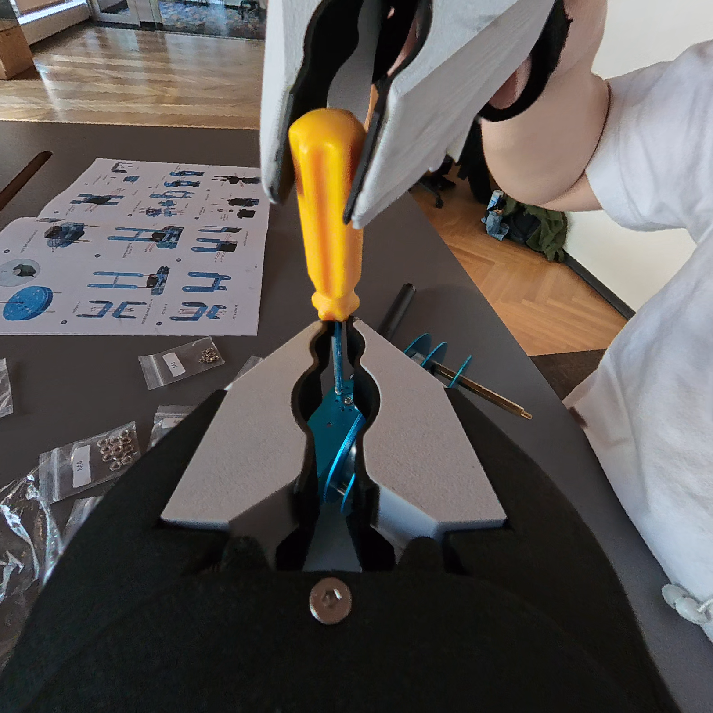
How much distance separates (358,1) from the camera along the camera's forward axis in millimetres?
93

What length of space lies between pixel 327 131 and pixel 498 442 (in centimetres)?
7.8

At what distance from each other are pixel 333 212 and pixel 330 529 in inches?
8.19

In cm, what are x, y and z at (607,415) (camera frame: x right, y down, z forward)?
(20.7, 4.9, 30.3)

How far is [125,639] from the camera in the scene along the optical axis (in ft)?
0.149

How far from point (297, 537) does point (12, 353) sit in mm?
291

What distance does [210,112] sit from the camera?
166.07 inches

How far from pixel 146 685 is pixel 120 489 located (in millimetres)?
36

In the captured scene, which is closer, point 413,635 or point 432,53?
point 413,635

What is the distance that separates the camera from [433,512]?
6.6 centimetres

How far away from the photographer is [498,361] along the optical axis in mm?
359

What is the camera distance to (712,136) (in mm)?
259

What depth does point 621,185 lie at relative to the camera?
0.309 m

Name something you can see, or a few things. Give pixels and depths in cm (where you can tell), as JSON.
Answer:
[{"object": "printed instruction sheet", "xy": [125, 261], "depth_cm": 37.9}, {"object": "small silver screw", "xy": [348, 399]}, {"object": "white shirt", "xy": [672, 343], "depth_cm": 26.3}, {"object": "black tube", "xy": [399, 307], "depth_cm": 38.2}, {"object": "dark table", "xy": [57, 389], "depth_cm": 27.4}, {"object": "screwdriver", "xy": [328, 215], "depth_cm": 9.0}]

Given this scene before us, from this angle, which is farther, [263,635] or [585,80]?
[585,80]

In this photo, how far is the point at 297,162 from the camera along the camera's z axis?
0.081m

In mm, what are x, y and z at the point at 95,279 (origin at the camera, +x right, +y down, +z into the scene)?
(-276, -82, 361)

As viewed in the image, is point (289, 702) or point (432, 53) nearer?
point (289, 702)
